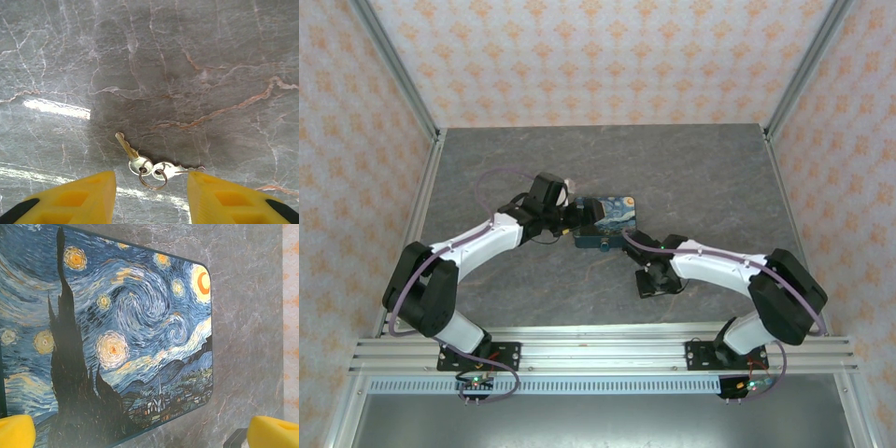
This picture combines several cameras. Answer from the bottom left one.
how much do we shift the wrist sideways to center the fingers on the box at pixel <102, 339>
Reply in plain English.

Relative to the jaws, the side-to-side position of the box at pixel <102, 339> is 2.3 centimeters to the left.

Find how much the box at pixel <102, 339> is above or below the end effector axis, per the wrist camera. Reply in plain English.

In the gripper's frame, the box at pixel <102, 339> sits relative to its pointing line, up or down, at 2.0 centimeters up.

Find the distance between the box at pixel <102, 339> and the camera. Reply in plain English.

The distance between the lens and the box at pixel <102, 339> is 12.7 centimeters.

